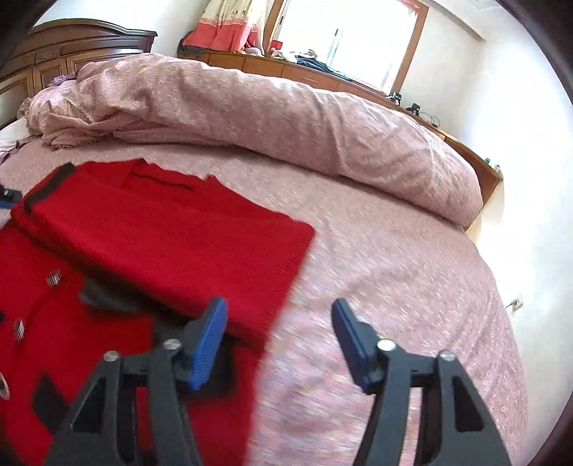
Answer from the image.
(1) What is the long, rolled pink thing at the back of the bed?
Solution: It looks like a crumpled quilt or bedspread bunched up across the bed.
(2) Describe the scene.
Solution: A bed with a pale pink patterned cover has red clothing with dark trim lying on it, partly folded. Two dark gripper fingers reach in from the bottom edge. Behind the bed are a carved wooden headboard, a wooden ledge with small items on it, and a bright window.
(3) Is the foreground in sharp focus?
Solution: No, it's blurry.
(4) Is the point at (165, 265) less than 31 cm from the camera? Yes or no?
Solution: yes
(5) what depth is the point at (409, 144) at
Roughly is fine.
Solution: About 37 cm from the camera.
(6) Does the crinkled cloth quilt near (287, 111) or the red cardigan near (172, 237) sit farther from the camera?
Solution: The crinkled cloth quilt, I'd say.
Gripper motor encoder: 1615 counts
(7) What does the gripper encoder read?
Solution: The gripper motor encoder reads 1615 counts.
